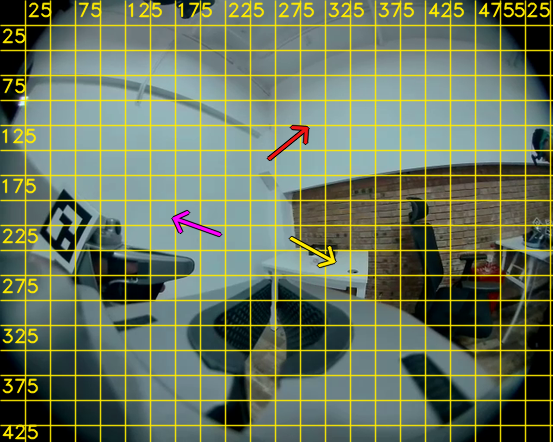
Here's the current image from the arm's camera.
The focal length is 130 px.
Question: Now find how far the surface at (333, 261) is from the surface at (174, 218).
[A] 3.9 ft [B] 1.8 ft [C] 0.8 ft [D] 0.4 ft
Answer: A

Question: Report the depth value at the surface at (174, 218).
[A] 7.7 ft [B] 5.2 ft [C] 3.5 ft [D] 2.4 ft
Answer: D

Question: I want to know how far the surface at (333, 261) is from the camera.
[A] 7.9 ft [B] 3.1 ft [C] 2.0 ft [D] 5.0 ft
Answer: B

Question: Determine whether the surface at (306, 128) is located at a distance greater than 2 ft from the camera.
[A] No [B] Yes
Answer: B

